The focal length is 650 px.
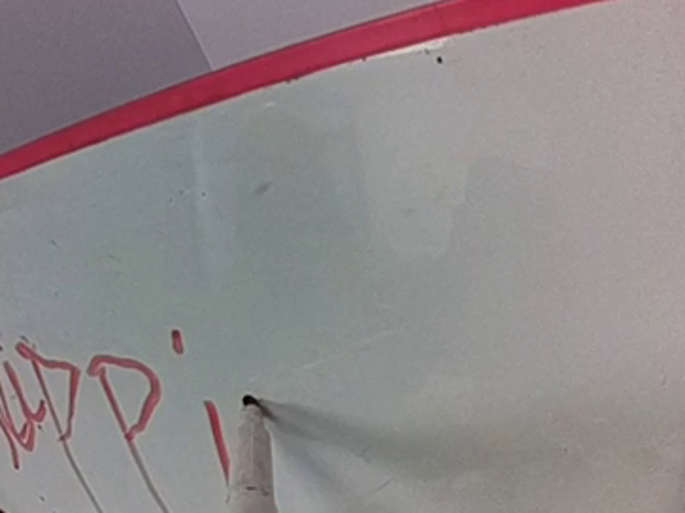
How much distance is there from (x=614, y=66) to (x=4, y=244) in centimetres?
14.5

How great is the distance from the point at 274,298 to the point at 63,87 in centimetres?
62.8

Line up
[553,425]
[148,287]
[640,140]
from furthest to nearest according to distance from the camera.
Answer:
[148,287], [553,425], [640,140]

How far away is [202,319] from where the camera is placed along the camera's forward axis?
0.453 ft

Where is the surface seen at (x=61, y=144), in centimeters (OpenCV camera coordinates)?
(-6.3, -2.6, 13.6)

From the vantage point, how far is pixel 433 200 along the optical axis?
11.3cm

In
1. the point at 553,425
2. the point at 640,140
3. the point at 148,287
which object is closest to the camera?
the point at 640,140

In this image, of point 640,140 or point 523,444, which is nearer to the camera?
point 640,140

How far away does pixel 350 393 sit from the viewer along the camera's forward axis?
13.1 cm

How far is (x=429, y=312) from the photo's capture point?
0.395 feet

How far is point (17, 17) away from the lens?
60.1 cm

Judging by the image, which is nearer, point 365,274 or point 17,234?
point 365,274

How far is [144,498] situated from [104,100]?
61.9 cm

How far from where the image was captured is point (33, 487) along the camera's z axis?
18.6 cm

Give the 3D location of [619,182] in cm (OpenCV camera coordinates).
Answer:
(4.6, -1.2, 10.2)

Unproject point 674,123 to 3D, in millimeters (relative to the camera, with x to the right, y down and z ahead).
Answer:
(54, -21, 95)

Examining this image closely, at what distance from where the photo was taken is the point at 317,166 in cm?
11.8

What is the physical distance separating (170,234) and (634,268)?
92mm

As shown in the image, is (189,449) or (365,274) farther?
(189,449)

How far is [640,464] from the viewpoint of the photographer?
11.4 centimetres

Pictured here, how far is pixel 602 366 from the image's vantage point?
0.112m

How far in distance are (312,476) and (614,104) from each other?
0.099m
